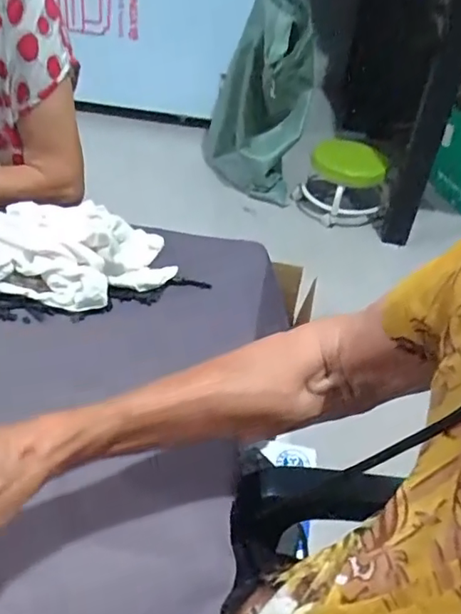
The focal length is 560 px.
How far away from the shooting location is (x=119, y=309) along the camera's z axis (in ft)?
1.994

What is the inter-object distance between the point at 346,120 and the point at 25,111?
1932 millimetres

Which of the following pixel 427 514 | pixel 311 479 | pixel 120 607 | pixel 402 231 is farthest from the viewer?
pixel 402 231

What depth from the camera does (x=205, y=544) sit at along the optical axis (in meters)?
0.413

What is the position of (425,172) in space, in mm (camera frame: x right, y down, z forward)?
(657, -454, 1858)

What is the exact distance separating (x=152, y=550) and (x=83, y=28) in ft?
6.738

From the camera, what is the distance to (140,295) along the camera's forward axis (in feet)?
2.041

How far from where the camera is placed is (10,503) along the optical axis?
0.282 meters

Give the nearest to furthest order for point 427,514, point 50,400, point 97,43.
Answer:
point 427,514 → point 50,400 → point 97,43

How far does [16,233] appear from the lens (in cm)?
59.6

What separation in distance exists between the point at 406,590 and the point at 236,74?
6.464 ft

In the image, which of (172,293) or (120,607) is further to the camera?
(172,293)

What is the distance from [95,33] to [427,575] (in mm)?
2224

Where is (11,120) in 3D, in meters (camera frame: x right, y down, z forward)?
(-0.279, -0.239, 0.705)

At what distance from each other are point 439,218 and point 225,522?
5.464 ft

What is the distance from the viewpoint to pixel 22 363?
543 mm

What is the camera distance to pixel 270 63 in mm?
1588

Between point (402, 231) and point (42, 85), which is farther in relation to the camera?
point (402, 231)

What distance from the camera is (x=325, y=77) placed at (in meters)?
2.145

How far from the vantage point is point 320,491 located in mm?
482

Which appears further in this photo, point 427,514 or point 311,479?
point 311,479

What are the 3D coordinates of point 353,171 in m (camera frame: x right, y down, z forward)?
(0.413, -0.455, 1.846)

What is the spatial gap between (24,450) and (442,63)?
1789 millimetres
